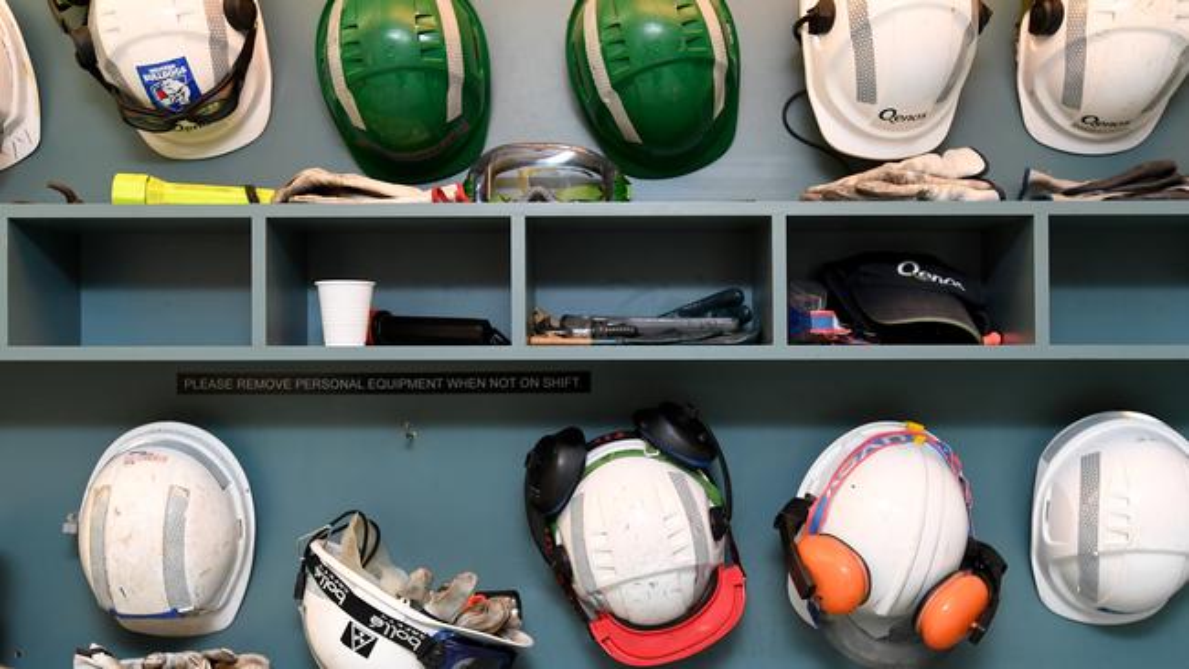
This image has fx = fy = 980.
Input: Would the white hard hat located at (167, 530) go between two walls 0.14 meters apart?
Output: no
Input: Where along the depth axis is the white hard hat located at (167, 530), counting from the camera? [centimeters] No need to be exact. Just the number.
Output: 123
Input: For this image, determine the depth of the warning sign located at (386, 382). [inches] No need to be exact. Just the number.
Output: 54
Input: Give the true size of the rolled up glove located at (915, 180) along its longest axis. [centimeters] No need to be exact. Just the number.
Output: 23
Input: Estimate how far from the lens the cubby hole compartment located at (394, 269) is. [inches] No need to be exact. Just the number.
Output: 54
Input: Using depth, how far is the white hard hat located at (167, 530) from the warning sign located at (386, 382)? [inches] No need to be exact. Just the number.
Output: 13
